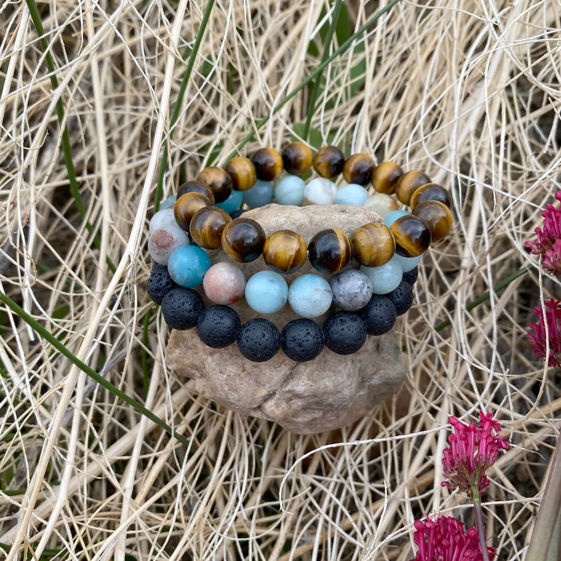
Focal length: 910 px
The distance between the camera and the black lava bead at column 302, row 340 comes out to 20.8 centimeters.
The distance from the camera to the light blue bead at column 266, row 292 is 20.7 centimeters.
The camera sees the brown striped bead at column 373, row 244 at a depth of 20.8 centimeters.
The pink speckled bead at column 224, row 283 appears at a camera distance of 20.9 centimeters.
